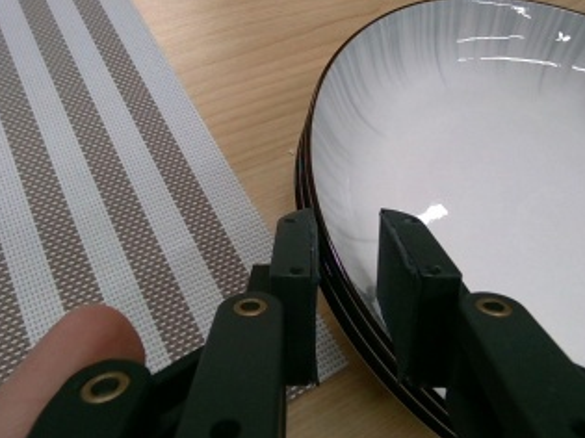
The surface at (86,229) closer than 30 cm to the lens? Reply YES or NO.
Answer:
YES
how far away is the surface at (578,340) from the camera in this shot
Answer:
approximately 11.8 cm
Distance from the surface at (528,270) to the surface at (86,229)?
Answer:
approximately 15.4 cm
